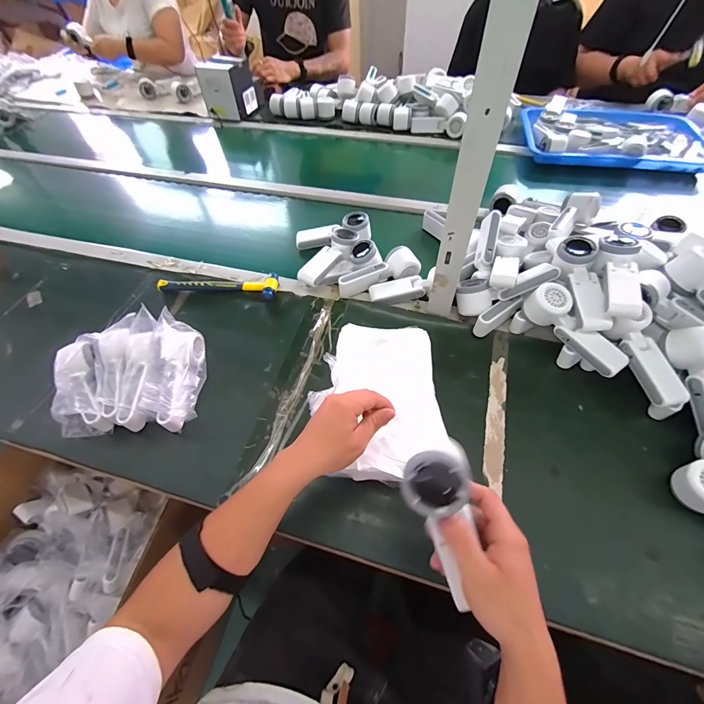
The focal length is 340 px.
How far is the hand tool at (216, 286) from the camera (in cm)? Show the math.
Opposite edges: (158, 290), (279, 285)
True size across the view ≈ 24.5 cm
Apparent size = √((279 − 158)² + (290 − 285)²) = 121 px
Distance from the camera = focal length × true size / apparent size = 340 × 24.5 / 121 = 68.8 cm
